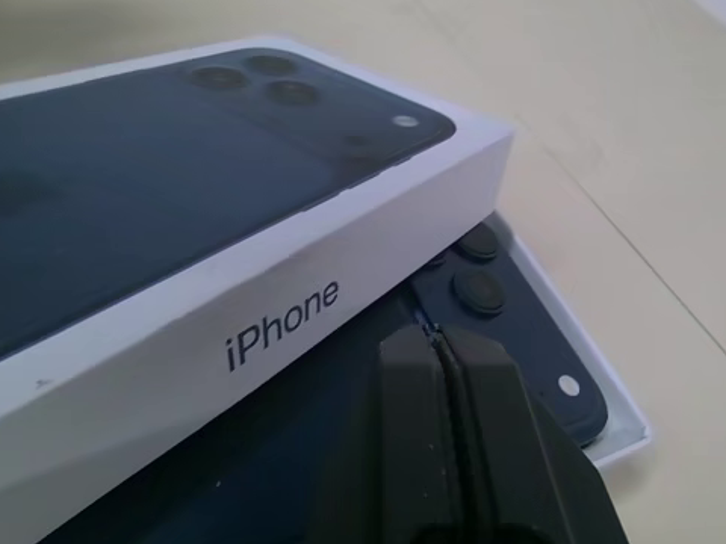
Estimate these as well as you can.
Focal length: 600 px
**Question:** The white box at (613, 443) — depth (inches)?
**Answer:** Approx. 5.5 inches.

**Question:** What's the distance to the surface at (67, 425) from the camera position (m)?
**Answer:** Approx. 0.082 metres.

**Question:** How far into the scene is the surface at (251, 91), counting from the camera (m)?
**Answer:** Approx. 0.155 metres.

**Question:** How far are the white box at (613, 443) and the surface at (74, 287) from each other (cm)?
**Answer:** Approx. 12.1 centimetres.

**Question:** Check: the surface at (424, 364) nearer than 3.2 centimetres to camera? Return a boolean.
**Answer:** False

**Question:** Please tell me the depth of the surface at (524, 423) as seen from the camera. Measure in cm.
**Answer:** Approx. 6.5 centimetres.

